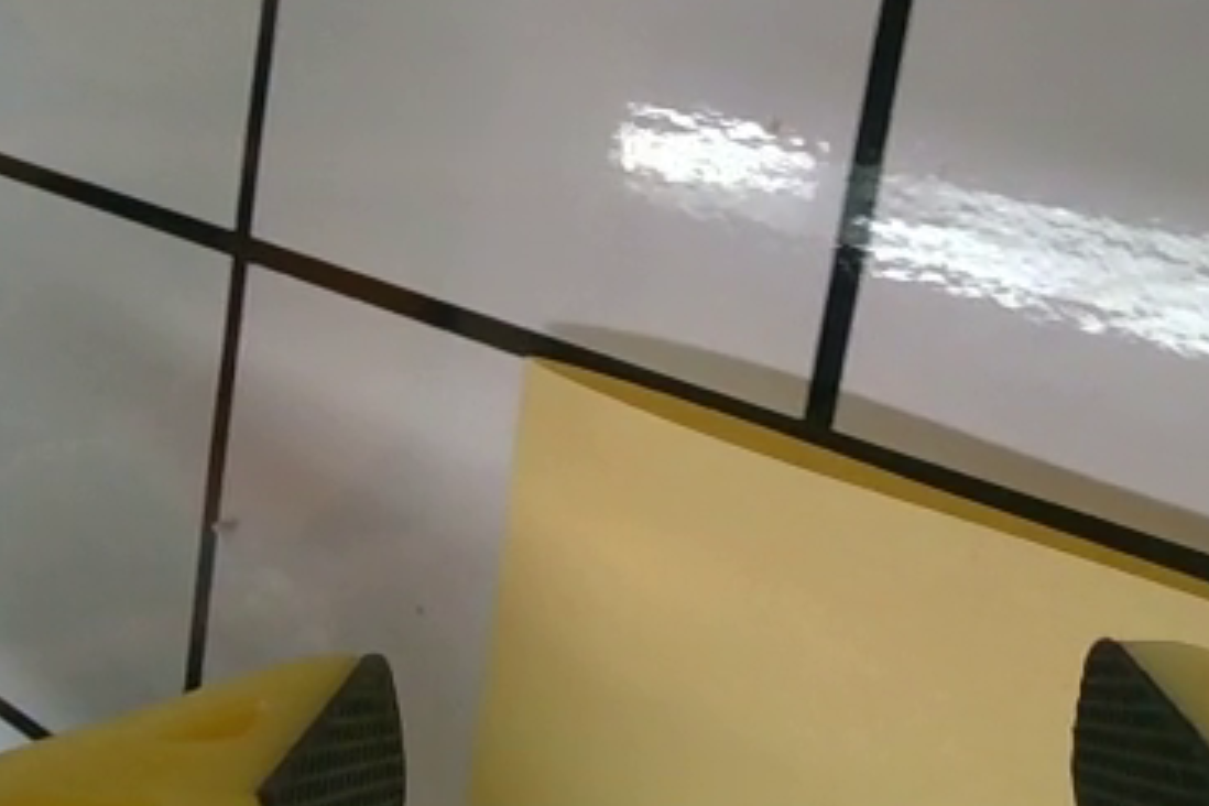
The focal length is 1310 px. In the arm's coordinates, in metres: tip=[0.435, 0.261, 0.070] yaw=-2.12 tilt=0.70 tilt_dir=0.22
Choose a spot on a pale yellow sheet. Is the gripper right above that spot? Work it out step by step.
Pale yellow sheet: at (771, 758)
Where the gripper would land: (995, 556)
Gap right in the picture ≈ -0.029 m
Gap up in the picture ≈ -0.027 m
Picture right, in the arm's axes = (cos(yaw), sin(yaw)) = (cos(-2.12), sin(-2.12)) = (-0.522, -0.853)
Picture up, in the arm's axes = (-sin(yaw), cos(yaw)) = (0.853, -0.522)
Move = gap right × picture right + gap up × picture up = -0.029 × (-0.522, -0.853) + (-0.027) × (0.853, -0.522) = (-0.008, 0.039) m
New position = tip + move = (0.435, 0.261) + (-0.008, 0.039) = (0.427, 0.300) m
Length of the move = √((-0.008)² + 0.039²) = 0.040 m
Lined up (within 0.02 m)? 0.040 ≥ 0.02, so no
